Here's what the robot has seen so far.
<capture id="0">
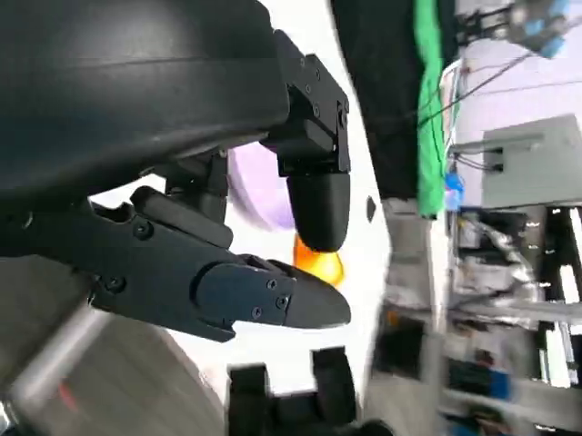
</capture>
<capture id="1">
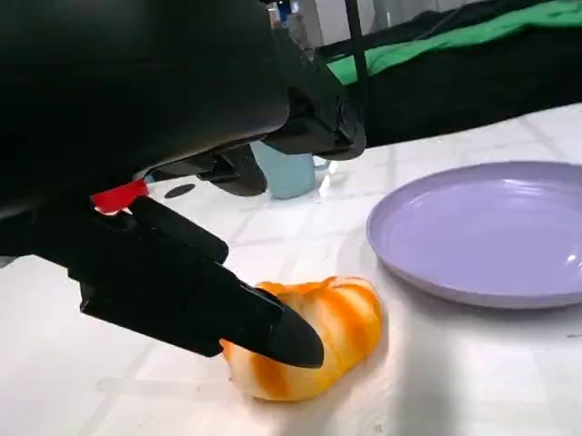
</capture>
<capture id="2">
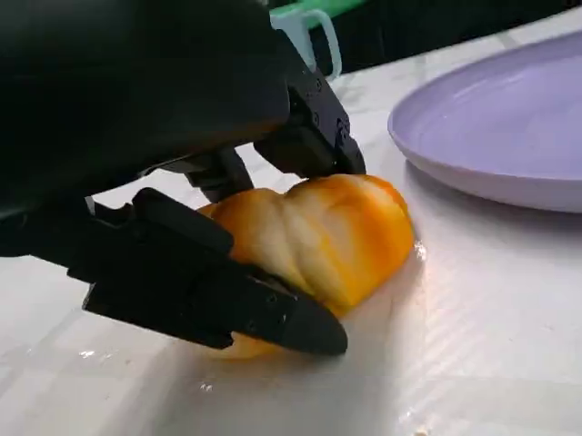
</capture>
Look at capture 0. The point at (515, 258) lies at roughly seven feet from the camera.
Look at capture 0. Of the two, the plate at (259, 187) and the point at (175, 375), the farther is the point at (175, 375).
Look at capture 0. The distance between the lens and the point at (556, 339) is thirteen feet.
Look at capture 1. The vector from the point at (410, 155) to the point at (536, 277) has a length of one foot.
